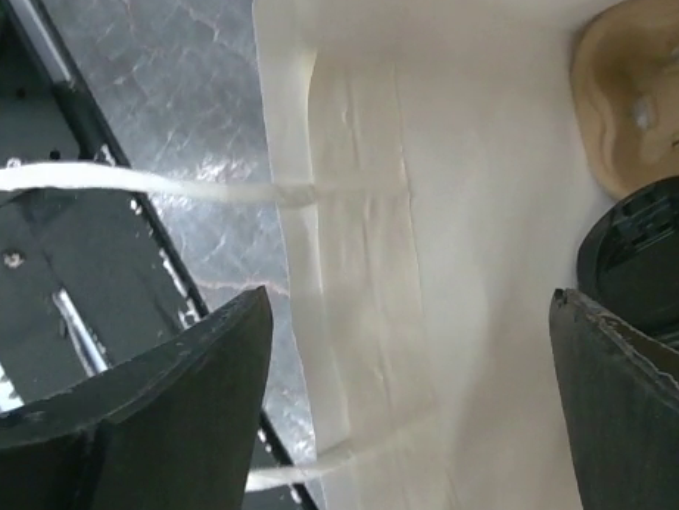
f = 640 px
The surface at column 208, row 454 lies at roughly 107 millimetres from the camera.
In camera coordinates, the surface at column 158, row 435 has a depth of 87 millimetres.
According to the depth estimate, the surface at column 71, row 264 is 389 millimetres from the camera.
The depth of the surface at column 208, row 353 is 107 millimetres.
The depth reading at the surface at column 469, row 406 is 229 millimetres.
